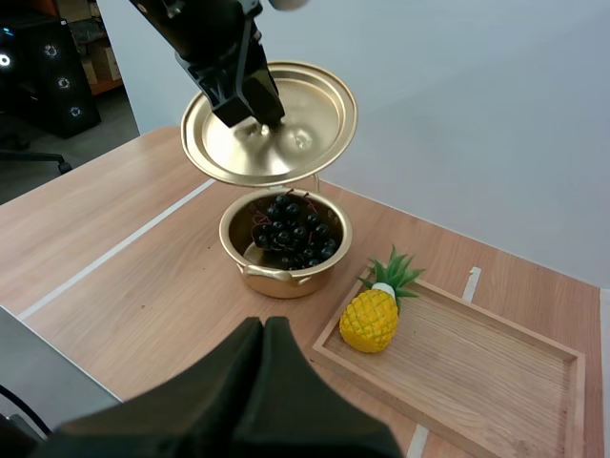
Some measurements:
what is distance of the gold lid at (299, 139) to the camera
Answer in mm. -> 360 millimetres
Would you say the spot at (331, 111) or the spot at (45, 58) is farther from the camera? -> the spot at (45, 58)
Depth of the yellow toy pineapple at (375, 315) from the viewer in mm? -> 381 millimetres
